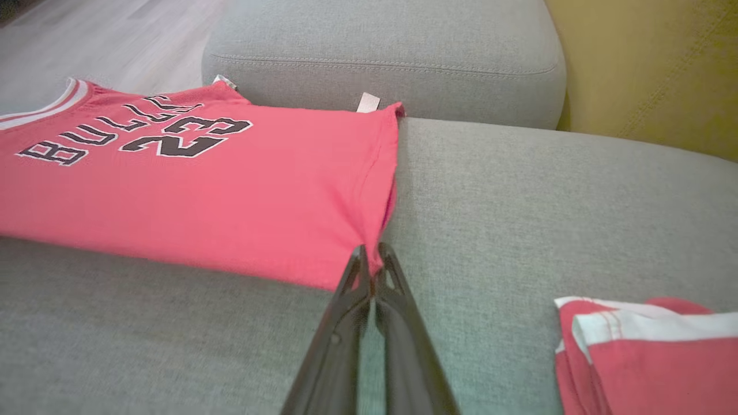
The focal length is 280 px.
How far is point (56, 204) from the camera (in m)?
0.18
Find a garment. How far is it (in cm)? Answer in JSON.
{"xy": [190, 178], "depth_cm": 18.6}
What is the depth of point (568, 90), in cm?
42.4
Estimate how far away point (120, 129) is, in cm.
23.1
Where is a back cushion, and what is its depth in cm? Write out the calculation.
Position in the image: (380, 52)
Edges: (211, 36), (566, 66)
Size in pixels = √((566 - 211)² + (66 - 36)²) = 356 px
Actual size ≈ 51.1 cm
Distance = focal length · actual size / size in pixels = 280 · 51.1 / 356 = 40.2 cm
